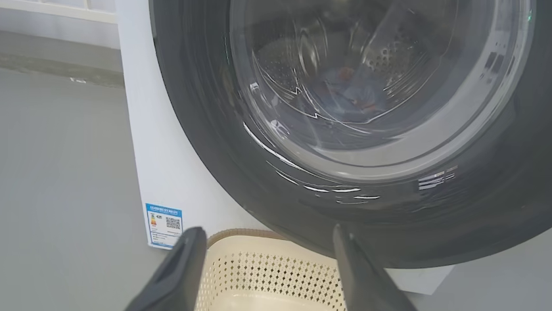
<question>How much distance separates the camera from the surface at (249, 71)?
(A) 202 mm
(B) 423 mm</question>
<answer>B</answer>
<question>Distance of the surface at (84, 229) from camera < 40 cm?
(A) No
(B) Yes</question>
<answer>A</answer>
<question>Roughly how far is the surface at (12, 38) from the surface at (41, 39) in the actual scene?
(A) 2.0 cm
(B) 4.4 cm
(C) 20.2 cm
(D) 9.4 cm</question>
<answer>D</answer>
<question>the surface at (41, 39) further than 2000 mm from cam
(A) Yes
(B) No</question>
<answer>B</answer>
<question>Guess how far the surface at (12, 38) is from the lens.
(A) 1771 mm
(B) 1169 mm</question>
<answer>B</answer>
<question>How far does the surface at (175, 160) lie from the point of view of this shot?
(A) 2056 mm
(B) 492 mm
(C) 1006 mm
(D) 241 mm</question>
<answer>B</answer>
